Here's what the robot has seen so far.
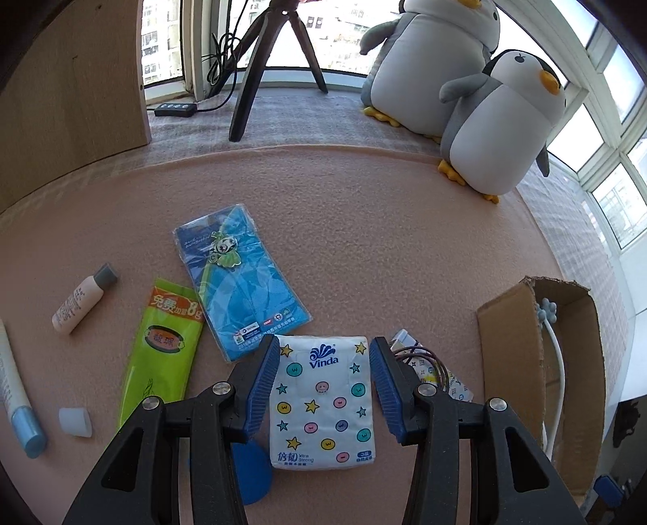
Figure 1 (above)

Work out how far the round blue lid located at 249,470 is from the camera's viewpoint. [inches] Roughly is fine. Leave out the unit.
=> 4
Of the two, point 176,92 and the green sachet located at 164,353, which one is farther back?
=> point 176,92
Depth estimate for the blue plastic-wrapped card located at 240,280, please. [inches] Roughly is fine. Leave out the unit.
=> 6
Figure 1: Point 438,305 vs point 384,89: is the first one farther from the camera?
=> No.
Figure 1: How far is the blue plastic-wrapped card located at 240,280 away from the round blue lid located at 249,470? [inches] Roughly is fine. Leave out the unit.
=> 5
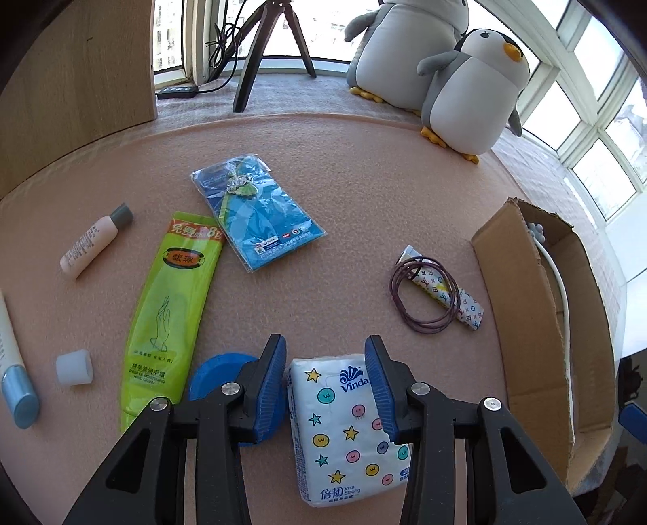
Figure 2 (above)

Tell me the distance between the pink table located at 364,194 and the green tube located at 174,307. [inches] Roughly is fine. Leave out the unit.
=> 7
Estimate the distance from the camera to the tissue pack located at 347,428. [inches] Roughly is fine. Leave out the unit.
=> 4
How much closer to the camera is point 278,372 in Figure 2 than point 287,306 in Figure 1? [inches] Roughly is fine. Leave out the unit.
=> 2
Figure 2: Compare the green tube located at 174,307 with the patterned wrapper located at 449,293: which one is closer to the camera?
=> green tube
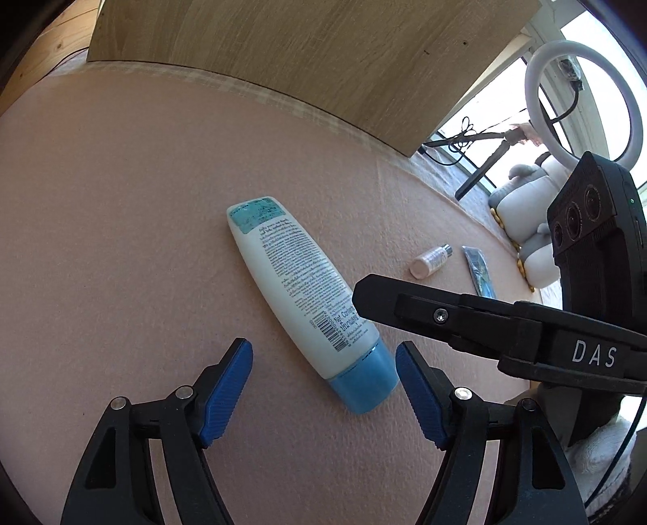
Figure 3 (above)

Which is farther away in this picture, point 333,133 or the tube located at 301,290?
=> point 333,133
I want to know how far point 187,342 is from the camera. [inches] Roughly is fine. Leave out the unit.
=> 4
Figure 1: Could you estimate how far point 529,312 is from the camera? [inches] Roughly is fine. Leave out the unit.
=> 5
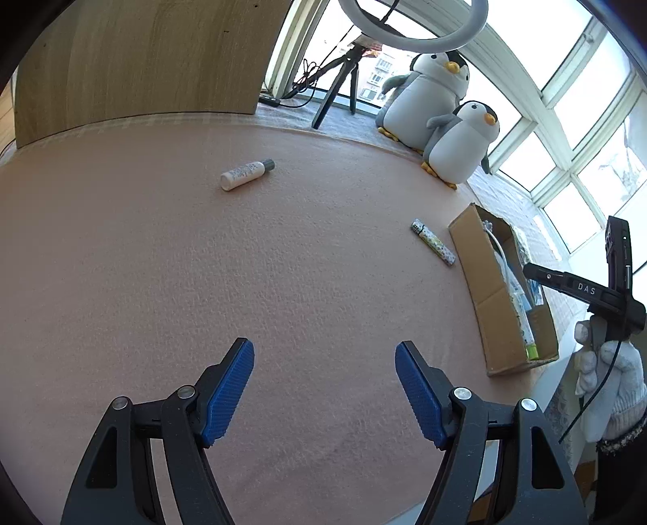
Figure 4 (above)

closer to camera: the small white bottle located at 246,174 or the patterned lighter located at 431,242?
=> small white bottle
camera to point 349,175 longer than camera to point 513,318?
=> Yes.
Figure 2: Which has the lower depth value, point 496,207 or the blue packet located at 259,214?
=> blue packet located at 259,214
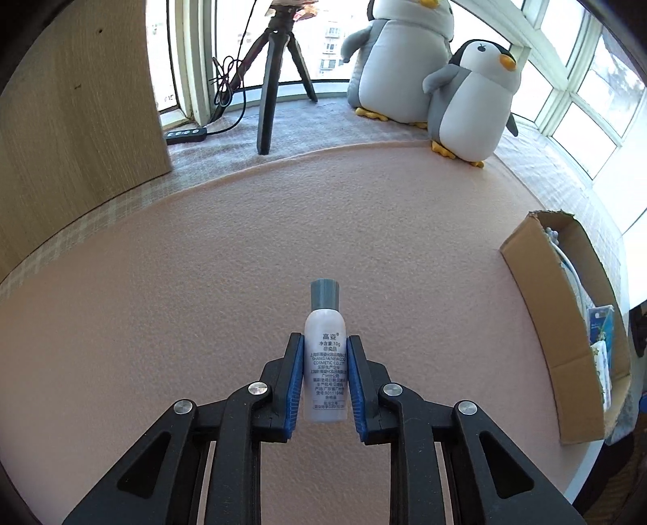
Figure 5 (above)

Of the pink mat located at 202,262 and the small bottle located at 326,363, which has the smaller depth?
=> small bottle
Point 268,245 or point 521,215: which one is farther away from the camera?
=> point 521,215
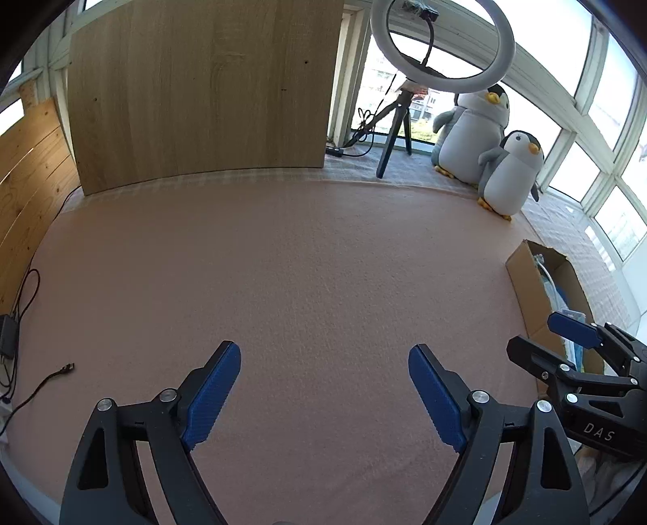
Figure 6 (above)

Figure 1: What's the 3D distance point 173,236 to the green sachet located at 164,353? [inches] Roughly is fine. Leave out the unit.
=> 4
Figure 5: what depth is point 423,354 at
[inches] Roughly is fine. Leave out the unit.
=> 7
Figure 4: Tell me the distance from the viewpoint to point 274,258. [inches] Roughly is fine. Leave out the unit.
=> 9
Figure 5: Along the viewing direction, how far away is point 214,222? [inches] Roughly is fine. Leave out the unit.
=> 8
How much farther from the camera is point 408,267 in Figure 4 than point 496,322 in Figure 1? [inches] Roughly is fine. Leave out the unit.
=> 5
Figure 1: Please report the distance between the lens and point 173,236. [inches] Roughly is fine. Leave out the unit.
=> 7
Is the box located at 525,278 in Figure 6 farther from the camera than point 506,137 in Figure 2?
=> No.
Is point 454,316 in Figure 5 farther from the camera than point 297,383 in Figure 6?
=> No.
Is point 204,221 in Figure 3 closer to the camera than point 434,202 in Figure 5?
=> Yes.
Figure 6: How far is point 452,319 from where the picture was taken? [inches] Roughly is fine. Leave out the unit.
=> 11
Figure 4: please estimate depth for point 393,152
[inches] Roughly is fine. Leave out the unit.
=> 18
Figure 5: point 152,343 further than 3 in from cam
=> Yes.
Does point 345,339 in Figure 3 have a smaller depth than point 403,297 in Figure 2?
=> Yes.
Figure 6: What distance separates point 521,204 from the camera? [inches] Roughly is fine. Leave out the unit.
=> 16
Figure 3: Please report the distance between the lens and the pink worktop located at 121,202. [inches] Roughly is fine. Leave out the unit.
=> 5
